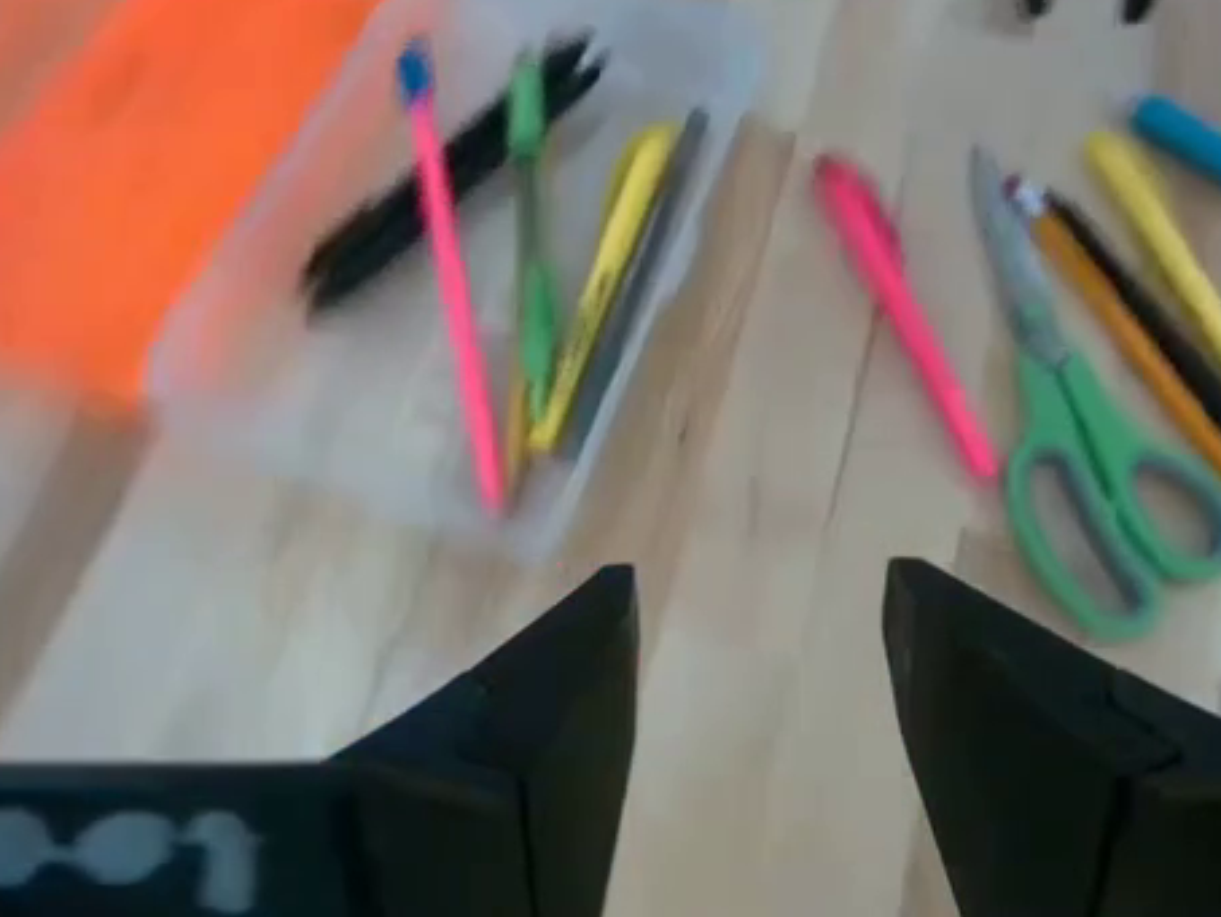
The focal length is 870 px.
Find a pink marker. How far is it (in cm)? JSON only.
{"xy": [867, 232], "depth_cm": 32.0}
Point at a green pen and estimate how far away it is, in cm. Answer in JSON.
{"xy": [528, 116], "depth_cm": 30.3}
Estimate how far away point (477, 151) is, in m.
0.31
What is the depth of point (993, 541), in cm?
28.9
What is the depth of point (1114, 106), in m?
0.36
